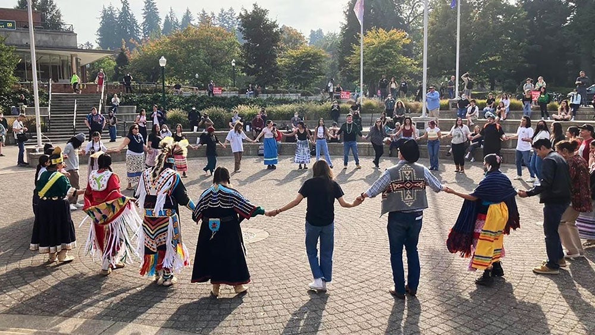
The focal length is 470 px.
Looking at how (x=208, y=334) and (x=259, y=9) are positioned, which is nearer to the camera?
(x=208, y=334)

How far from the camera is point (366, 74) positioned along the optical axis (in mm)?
38688

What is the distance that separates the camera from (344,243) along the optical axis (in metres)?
7.87

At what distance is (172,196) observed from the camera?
5.96 meters

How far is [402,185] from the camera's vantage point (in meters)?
5.54

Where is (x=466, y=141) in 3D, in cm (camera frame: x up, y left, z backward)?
(81, -525, -1469)

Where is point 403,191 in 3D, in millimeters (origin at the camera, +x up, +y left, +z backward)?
(-284, -1228, -5512)

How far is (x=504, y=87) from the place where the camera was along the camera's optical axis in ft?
140

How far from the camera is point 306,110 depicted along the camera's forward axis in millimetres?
26484

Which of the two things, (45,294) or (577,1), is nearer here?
(45,294)

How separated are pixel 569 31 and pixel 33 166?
40866 mm

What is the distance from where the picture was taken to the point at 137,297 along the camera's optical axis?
5.76 metres

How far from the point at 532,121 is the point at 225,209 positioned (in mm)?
19044

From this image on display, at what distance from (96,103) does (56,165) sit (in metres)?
25.5

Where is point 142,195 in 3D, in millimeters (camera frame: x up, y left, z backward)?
(-364, 2016, -6164)

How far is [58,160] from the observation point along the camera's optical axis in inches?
286

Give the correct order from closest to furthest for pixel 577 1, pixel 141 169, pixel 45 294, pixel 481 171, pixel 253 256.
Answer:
1. pixel 45 294
2. pixel 253 256
3. pixel 141 169
4. pixel 481 171
5. pixel 577 1

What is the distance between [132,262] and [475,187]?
8746 mm

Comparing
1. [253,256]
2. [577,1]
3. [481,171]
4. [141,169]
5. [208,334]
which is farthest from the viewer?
[577,1]

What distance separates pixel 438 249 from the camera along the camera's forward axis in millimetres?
7391

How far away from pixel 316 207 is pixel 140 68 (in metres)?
53.1

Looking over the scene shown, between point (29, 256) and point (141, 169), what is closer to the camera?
point (29, 256)

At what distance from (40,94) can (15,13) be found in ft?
70.5
